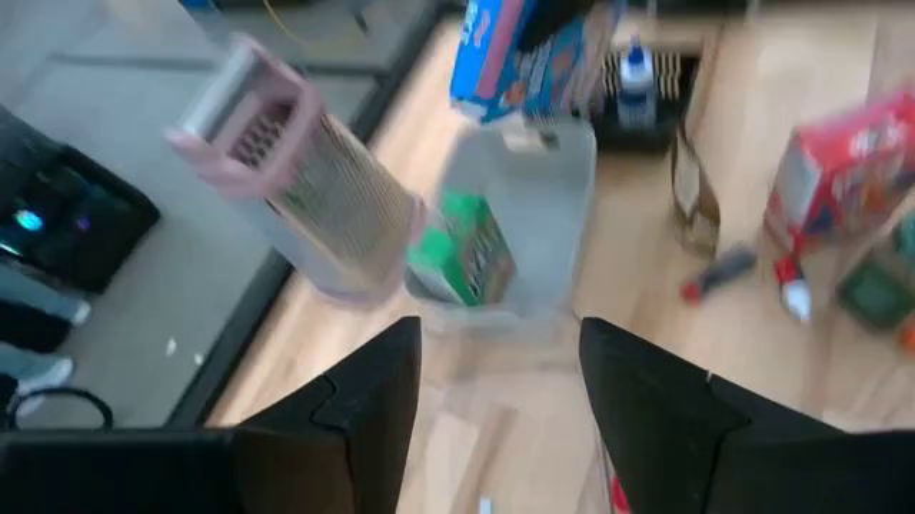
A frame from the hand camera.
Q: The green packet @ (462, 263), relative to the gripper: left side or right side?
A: left
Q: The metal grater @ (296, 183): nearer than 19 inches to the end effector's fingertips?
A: yes
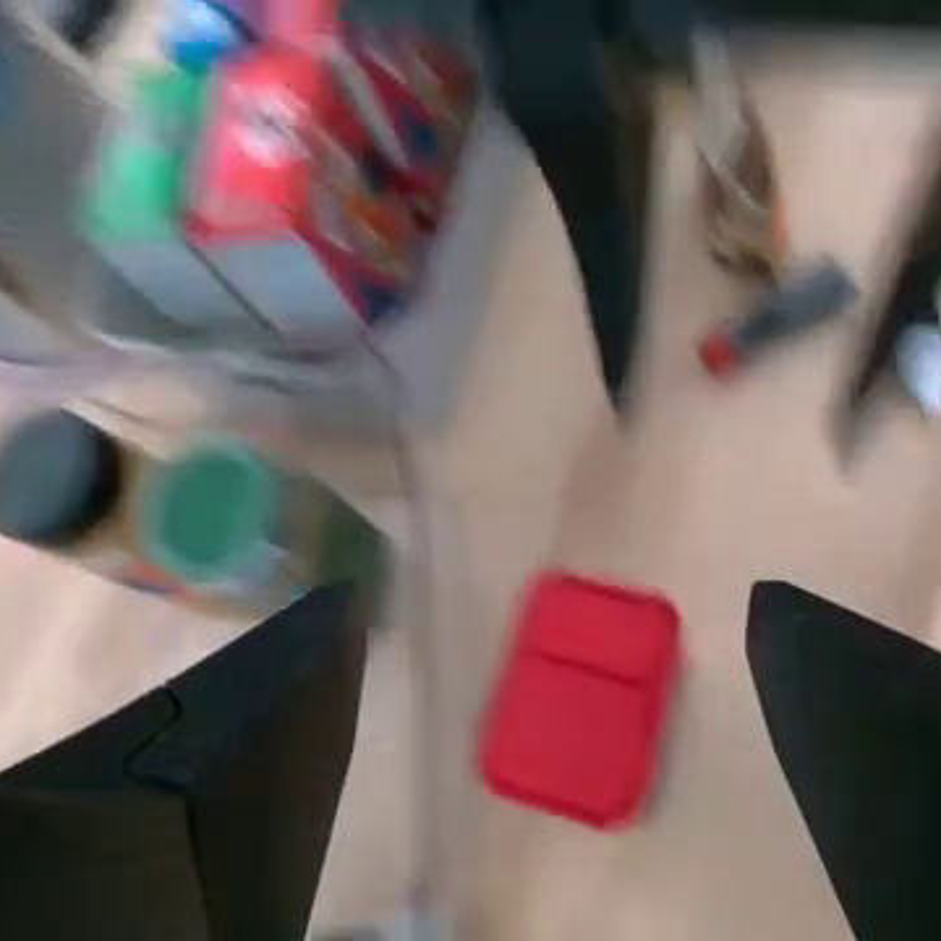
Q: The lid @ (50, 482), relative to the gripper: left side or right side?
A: left
